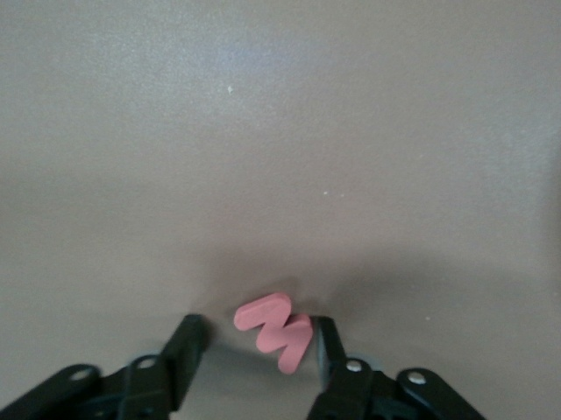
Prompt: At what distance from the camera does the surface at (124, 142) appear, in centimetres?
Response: Roughly 15 cm.

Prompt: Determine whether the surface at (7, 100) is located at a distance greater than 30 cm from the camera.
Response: no

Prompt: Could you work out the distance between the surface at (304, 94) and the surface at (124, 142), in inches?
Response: It comes to 3 in.

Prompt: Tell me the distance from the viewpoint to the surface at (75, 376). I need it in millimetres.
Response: It's about 105 mm away.

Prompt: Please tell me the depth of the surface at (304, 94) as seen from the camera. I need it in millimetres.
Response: Somewhere near 143 mm.

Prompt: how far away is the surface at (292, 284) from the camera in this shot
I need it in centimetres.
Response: I'd estimate 15 cm.

